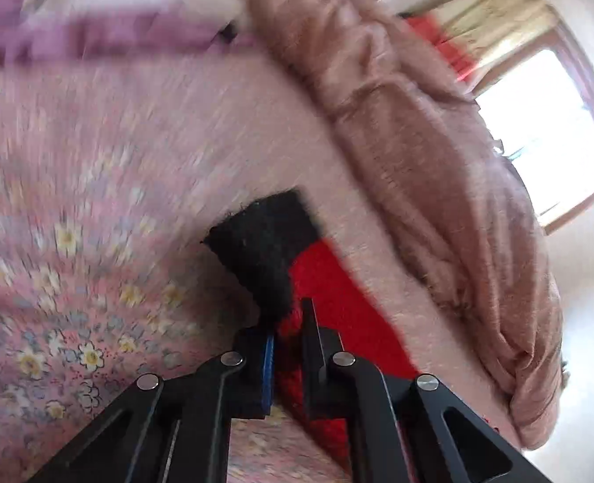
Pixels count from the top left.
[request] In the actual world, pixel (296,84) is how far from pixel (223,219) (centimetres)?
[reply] Roughly 22.9 centimetres
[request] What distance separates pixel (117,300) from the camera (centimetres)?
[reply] Roughly 7.3 centimetres
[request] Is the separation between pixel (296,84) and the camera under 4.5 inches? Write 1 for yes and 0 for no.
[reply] 0
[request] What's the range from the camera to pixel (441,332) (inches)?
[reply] Roughly 10.1 inches
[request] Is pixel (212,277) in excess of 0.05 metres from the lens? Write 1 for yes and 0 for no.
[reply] 1
